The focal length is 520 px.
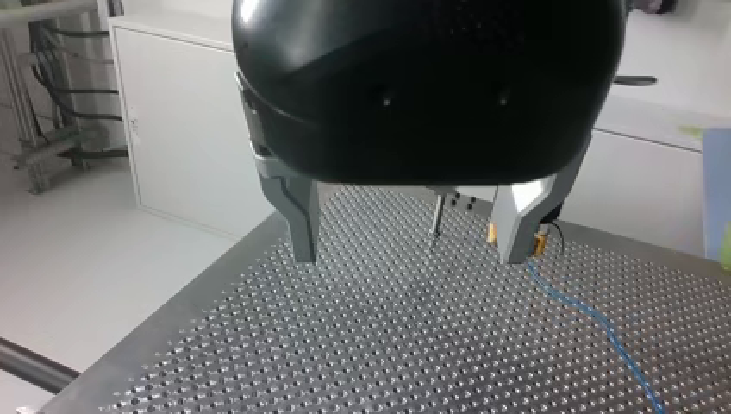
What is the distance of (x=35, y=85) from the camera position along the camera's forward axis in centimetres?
212.6

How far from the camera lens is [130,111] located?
1813 mm

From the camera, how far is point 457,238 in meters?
0.838

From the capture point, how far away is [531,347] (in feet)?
2.113

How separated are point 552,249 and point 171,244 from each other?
1475mm

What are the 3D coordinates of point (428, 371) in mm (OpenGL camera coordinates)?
(64, -168, -593)

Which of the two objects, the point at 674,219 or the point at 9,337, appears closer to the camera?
the point at 674,219

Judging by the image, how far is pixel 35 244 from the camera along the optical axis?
184.0 centimetres

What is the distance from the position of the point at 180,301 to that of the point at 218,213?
1.298 meters

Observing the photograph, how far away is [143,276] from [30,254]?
0.417 metres

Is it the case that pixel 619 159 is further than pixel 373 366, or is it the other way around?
pixel 619 159

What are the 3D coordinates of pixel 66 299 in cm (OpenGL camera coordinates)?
(-94.3, -23.5, -162.7)

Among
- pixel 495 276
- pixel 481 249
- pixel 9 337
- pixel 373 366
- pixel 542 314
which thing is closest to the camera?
pixel 373 366

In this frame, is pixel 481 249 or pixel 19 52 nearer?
pixel 481 249

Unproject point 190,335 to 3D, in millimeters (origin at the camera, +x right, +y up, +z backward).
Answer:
(-208, -129, -603)

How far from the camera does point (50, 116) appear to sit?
2.208 metres

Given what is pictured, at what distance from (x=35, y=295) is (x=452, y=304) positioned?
1.484 meters

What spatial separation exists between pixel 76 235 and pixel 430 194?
4.940ft

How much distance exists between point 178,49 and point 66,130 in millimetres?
928

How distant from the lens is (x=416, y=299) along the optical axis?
2.292 feet

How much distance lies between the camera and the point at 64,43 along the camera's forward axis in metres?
2.071

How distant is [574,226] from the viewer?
35.76 inches

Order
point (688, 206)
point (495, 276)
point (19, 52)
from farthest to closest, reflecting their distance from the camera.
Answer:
point (19, 52), point (688, 206), point (495, 276)
